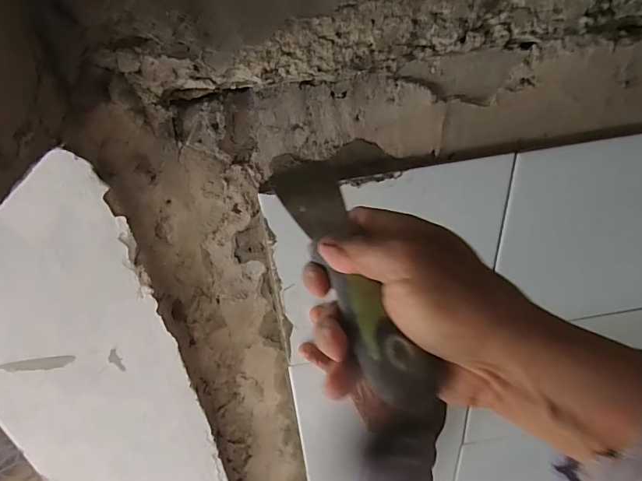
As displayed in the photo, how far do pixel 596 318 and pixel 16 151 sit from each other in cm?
56.5

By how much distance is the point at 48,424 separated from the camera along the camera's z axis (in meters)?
0.406

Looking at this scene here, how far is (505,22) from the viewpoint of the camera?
309 millimetres

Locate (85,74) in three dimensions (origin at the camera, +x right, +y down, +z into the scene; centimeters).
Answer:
(-15.1, -10.7, 27.4)

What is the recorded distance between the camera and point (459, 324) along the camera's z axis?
184mm

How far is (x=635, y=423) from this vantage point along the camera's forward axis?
0.182 metres

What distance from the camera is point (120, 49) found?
0.268 metres

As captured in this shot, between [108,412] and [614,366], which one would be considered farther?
[108,412]

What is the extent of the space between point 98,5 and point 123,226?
0.466ft

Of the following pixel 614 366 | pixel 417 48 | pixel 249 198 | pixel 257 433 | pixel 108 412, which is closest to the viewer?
pixel 614 366

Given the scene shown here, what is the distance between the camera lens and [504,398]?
0.197 metres

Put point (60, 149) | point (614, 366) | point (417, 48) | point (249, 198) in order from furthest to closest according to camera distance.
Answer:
point (249, 198) > point (417, 48) > point (60, 149) > point (614, 366)

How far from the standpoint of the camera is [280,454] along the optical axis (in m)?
0.550

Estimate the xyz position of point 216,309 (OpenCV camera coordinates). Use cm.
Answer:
(-9.7, 6.4, 40.5)

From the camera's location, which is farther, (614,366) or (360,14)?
(360,14)

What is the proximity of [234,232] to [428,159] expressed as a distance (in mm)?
164

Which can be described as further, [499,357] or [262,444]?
[262,444]

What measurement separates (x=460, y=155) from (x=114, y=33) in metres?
0.258

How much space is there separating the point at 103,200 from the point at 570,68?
0.341m

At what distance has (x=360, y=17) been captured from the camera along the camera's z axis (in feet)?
0.947

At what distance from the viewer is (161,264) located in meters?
0.361

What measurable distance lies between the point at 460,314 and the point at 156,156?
235mm

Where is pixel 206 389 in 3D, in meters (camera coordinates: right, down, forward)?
(-0.121, 0.156, 0.456)
